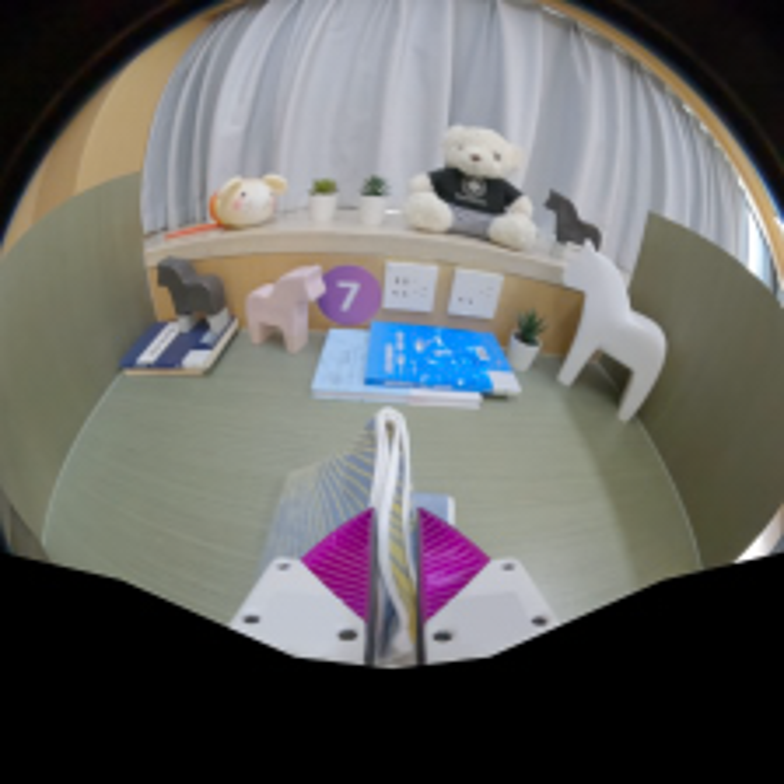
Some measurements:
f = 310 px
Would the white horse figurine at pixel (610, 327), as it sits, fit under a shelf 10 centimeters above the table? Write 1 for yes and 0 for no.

0

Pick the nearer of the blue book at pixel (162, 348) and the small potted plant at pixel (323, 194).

The blue book

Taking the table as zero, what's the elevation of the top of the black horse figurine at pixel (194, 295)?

16.8 centimeters

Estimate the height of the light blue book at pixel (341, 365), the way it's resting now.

1.8 centimeters

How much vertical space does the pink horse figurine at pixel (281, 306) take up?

14.3 centimeters

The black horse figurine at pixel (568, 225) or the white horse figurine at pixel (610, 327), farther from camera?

The black horse figurine

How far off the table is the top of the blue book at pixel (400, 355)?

3.1 centimeters

